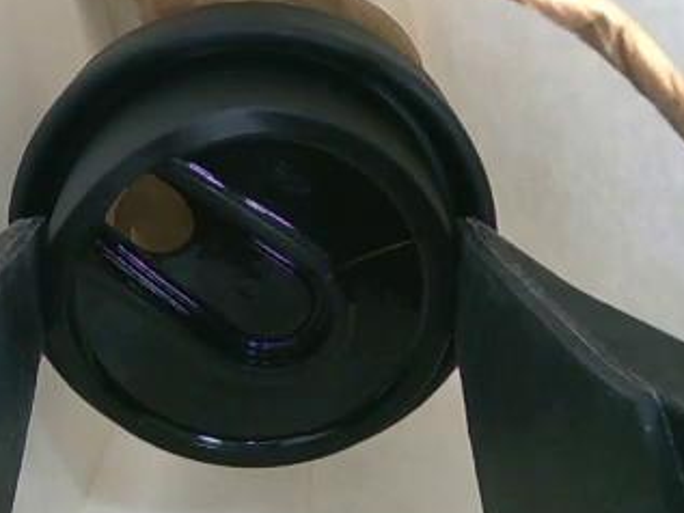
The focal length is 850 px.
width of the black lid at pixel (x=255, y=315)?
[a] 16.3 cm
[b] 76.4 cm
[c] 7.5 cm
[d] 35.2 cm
c
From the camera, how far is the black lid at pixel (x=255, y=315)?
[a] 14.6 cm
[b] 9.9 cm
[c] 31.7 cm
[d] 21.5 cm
a
